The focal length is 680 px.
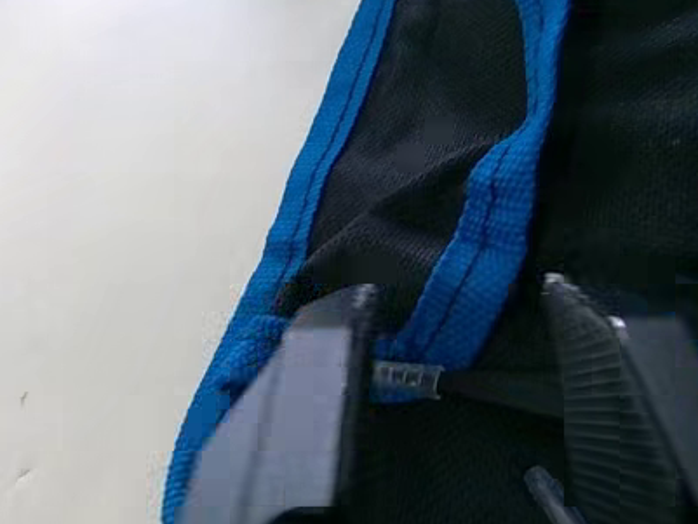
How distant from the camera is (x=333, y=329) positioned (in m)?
0.078

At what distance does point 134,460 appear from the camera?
13.2 centimetres

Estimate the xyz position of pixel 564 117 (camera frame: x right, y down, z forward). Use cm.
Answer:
(3.9, -2.6, 12.1)

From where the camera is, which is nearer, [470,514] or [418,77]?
[470,514]

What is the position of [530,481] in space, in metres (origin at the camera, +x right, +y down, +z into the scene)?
(0.026, 0.032, 0.097)

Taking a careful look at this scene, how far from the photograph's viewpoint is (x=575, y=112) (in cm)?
12.1

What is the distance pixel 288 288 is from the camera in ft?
0.426

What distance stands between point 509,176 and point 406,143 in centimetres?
3.1

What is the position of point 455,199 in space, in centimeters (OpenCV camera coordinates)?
(1.9, -1.1, 12.0)

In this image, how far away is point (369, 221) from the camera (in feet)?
0.413

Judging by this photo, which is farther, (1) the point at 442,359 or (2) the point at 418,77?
(2) the point at 418,77

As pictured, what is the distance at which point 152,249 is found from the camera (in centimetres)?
15.9

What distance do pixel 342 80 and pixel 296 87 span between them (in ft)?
0.042

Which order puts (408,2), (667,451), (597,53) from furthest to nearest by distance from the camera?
(408,2) > (597,53) > (667,451)

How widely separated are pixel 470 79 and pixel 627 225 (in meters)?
0.047

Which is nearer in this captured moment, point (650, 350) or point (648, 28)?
point (650, 350)

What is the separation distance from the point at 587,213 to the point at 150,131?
11.6 cm

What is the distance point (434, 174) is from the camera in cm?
12.5

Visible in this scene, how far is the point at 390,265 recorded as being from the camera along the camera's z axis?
0.119m

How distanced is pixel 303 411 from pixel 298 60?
4.74 inches

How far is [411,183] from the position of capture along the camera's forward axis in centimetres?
12.7

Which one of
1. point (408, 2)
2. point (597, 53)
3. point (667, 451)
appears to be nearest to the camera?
point (667, 451)
